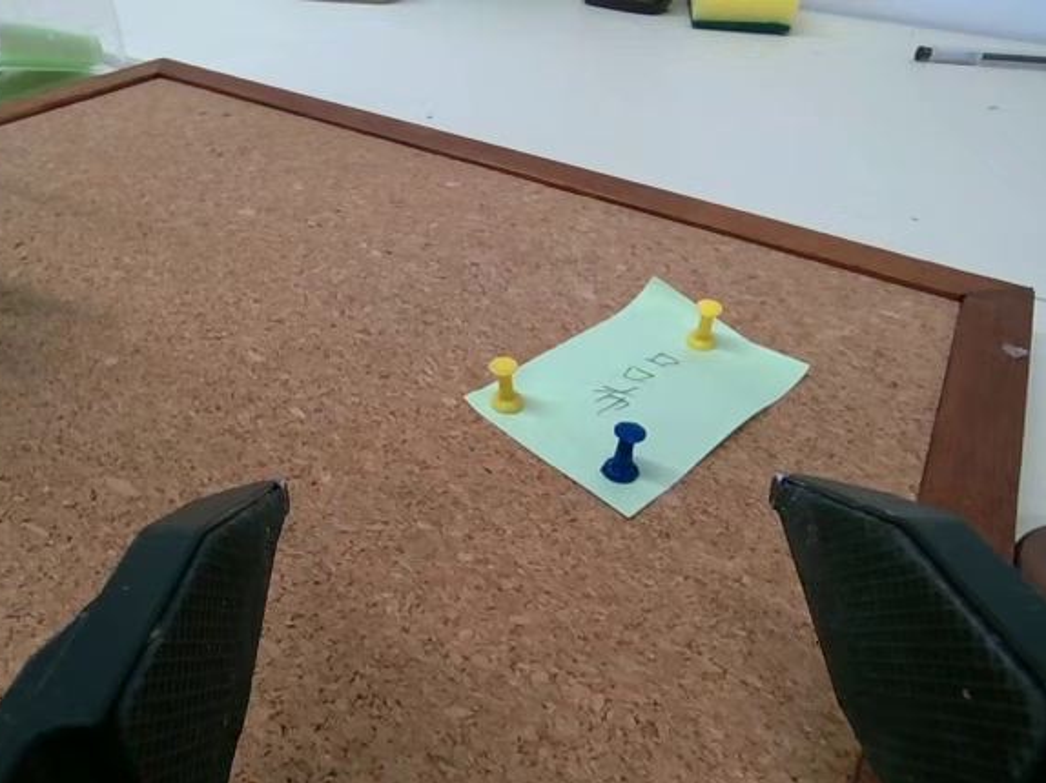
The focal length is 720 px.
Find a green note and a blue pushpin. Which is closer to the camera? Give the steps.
Green note: at (627, 368), depth ≈ 18.2 cm
Blue pushpin: at (620, 468), depth ≈ 15.3 cm
Compare the depths: 15.3 < 18.2
Closer to the camera: blue pushpin
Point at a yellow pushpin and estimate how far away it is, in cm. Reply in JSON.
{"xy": [700, 337], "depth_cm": 19.1}
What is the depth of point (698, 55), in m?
0.424
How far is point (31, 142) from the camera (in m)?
0.282
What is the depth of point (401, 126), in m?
0.303
